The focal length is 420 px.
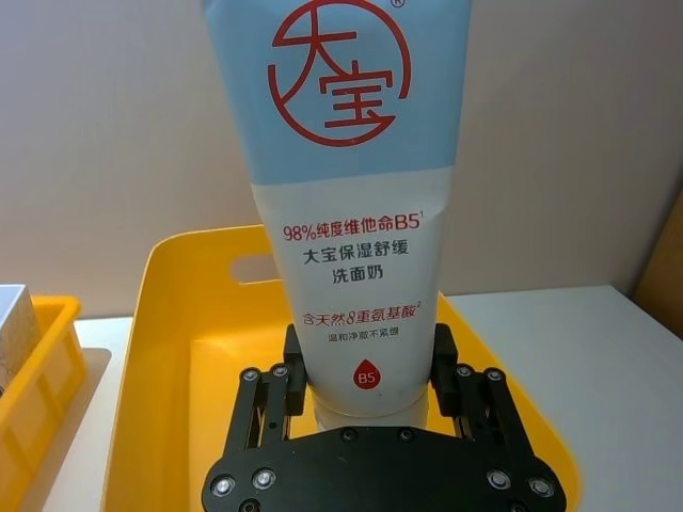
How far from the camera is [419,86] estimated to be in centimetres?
11.2

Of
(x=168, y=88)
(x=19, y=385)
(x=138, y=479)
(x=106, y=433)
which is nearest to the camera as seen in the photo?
(x=138, y=479)

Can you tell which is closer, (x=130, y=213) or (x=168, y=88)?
(x=168, y=88)

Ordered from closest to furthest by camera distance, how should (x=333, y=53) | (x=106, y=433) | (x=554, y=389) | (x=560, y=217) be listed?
(x=333, y=53) → (x=106, y=433) → (x=554, y=389) → (x=560, y=217)

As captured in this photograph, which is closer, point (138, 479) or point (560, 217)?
point (138, 479)

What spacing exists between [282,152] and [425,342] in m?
0.080

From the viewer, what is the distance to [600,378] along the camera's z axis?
39.6 cm

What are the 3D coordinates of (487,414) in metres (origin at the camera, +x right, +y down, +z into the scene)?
(0.048, 0.053, 0.140)

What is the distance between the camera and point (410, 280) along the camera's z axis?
13.5 cm

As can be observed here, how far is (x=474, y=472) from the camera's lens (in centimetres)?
11.0

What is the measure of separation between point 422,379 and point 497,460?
0.042m

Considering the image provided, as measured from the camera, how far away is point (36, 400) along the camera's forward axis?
11.43 inches

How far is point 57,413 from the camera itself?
32.0 centimetres

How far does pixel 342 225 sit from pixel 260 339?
319mm

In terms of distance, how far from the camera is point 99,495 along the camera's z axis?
28.3 cm

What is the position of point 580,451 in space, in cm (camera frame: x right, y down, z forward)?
(18.8, 15.5, 32.9)

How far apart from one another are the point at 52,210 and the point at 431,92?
394mm

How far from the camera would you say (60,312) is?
1.122 feet

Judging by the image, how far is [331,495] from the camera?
0.104 meters

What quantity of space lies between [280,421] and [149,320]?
19.8cm

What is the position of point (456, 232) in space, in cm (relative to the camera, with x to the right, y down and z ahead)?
(12.4, -2.7, 46.2)

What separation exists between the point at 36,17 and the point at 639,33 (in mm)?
506

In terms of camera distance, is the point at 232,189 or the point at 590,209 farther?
the point at 590,209
